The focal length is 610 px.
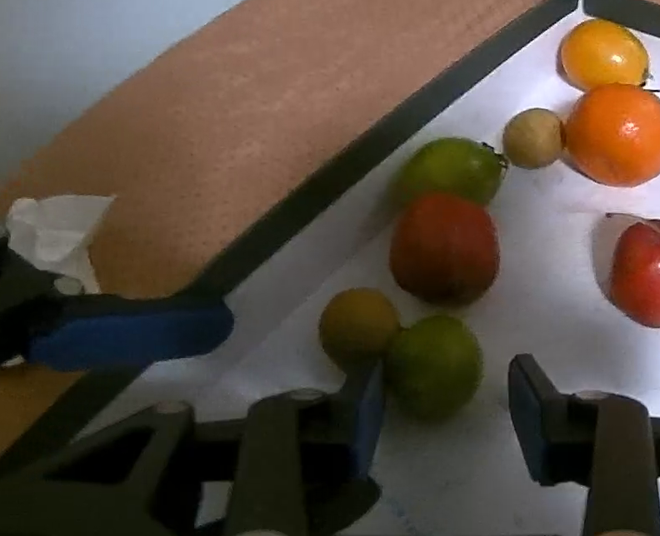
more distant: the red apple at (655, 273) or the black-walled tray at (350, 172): the black-walled tray
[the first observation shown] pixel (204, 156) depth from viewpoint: 27.5 centimeters
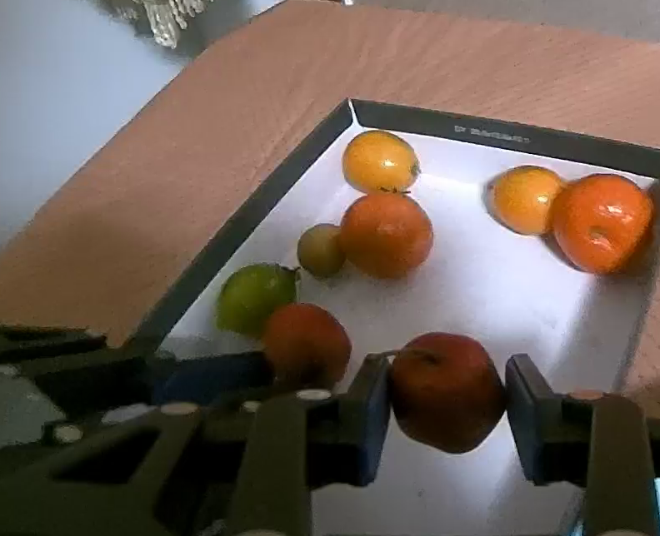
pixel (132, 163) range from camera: 40.3 centimeters
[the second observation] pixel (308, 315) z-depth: 23.5 centimeters
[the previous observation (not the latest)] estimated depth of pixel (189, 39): 35.1 centimeters
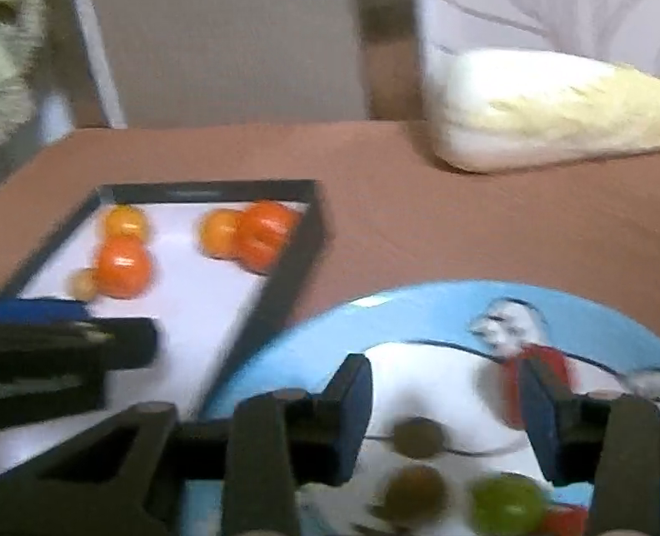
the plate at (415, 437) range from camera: 25.3 centimeters
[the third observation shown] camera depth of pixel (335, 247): 38.0 centimeters
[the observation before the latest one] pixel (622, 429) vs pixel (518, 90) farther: pixel (518, 90)
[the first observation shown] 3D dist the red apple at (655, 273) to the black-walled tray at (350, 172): 10.0 centimeters
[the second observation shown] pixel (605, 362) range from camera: 21.5 centimeters
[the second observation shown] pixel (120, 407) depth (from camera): 20.1 centimeters
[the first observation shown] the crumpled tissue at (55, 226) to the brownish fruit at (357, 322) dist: 14.6 centimeters
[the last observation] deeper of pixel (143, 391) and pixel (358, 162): pixel (358, 162)
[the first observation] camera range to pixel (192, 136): 28.8 centimeters
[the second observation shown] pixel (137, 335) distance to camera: 24.3 centimeters
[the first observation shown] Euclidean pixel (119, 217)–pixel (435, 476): 17.6 centimeters
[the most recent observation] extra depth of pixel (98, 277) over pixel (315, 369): 8.4 centimeters
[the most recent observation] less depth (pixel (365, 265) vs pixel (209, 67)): pixel (365, 265)
